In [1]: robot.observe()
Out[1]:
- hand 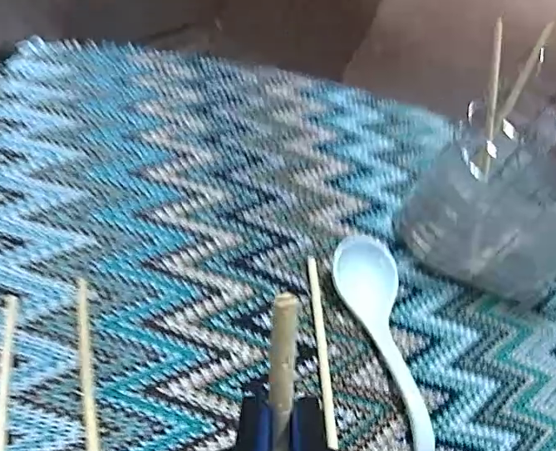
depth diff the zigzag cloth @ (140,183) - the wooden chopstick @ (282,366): 21.6 cm
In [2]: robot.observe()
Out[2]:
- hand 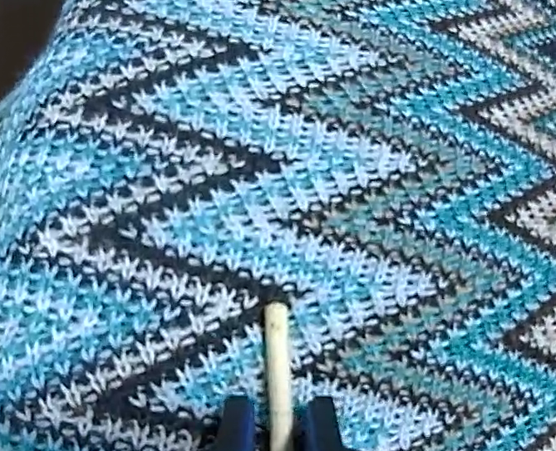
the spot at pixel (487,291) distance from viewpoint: 14.8 cm
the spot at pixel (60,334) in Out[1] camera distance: 24.9 cm
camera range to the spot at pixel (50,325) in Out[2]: 11.1 cm
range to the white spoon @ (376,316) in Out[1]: 31.9 cm
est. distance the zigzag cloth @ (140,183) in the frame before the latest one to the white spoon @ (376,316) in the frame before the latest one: 18.1 cm
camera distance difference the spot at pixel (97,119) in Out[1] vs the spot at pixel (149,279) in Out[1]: 7.9 cm
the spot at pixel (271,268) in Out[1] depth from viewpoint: 32.6 cm
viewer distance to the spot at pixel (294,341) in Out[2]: 12.8 cm
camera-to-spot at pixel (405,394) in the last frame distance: 13.1 cm
